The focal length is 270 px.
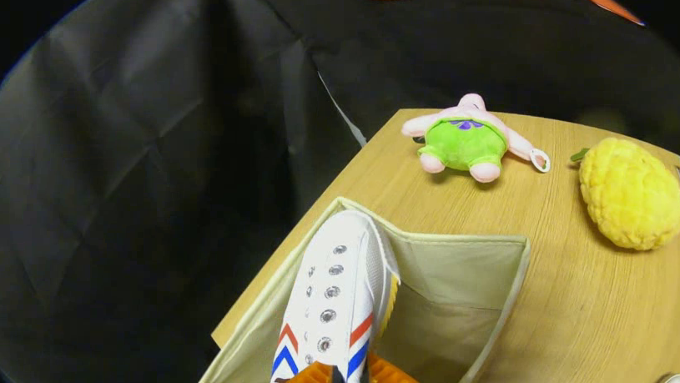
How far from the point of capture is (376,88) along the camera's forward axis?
974 millimetres

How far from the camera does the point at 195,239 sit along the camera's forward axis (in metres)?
0.810

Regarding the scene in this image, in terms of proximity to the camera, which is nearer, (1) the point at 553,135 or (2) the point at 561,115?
(1) the point at 553,135

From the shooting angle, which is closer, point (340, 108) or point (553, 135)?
point (553, 135)

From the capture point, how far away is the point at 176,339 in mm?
702

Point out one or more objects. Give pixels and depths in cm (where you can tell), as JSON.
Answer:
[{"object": "white canvas shoe", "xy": [335, 297]}, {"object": "open storage box", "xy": [468, 280], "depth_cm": 23.4}]

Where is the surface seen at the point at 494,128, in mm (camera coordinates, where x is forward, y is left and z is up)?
(408, -257, 136)

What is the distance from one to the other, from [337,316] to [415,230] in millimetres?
349

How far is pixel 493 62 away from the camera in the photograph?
0.583m

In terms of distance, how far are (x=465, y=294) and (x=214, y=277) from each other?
2.821 feet

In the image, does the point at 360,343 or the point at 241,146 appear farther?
the point at 241,146

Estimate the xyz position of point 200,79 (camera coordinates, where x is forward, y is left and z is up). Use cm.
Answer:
(75.4, 45.1, 44.8)

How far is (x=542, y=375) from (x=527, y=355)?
0.038 m

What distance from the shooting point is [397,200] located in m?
0.525

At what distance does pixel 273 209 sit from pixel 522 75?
3.234ft

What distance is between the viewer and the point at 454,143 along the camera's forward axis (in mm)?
432

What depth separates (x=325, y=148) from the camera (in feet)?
3.802

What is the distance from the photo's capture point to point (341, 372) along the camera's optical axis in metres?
0.098
